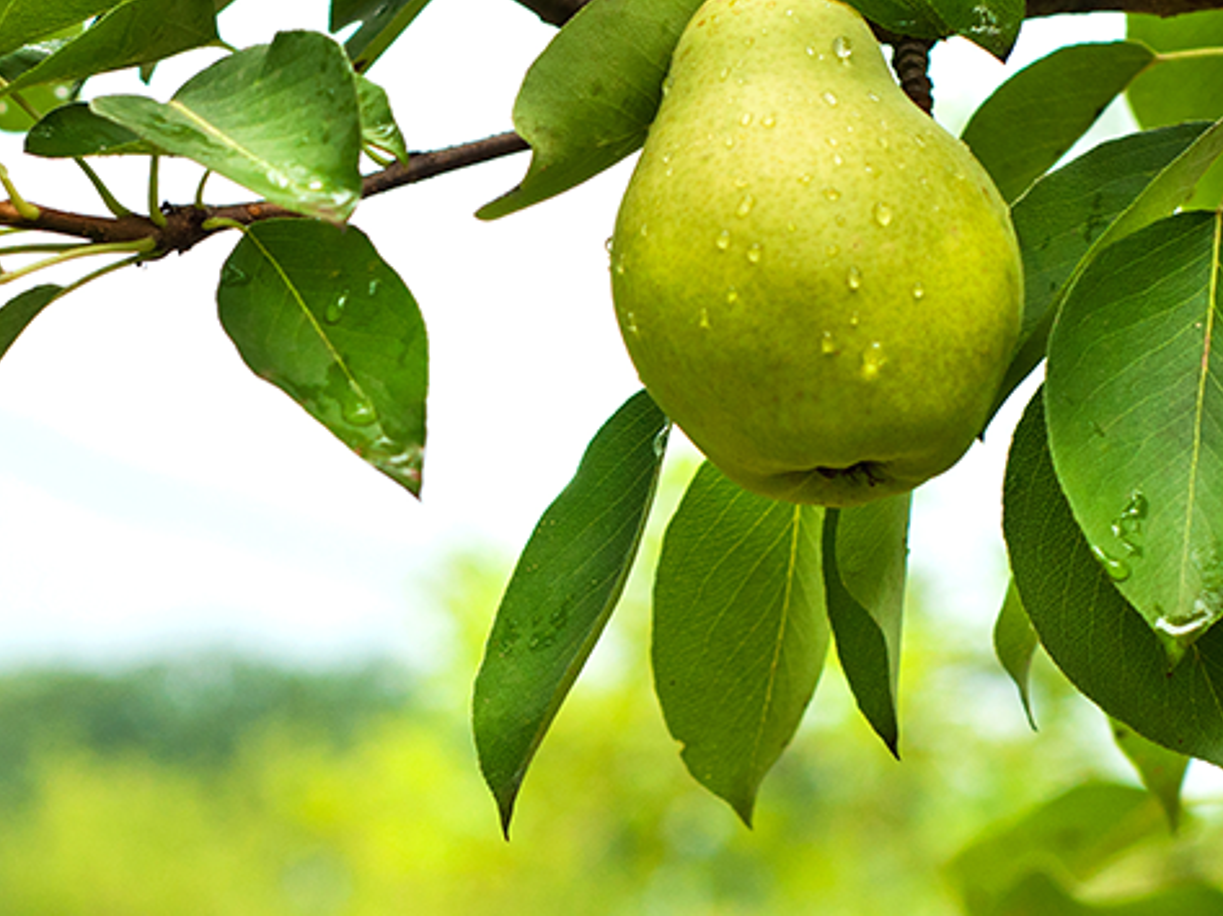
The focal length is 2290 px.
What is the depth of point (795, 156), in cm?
34.6
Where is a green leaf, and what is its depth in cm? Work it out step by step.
Location: (564, 593)
Opposite edges: (502, 831), (647, 397)
Span in the image = √((647 − 502)² + (831 − 397)²) = 458 px
Physical span ≈ 8.3 cm
Depth = focal length × physical span ÷ span in the image = 2290 × 8.3 ÷ 458 = 41.5 cm
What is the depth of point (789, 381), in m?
0.339
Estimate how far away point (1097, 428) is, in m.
0.357
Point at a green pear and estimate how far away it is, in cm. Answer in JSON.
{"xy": [813, 257], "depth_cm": 33.7}
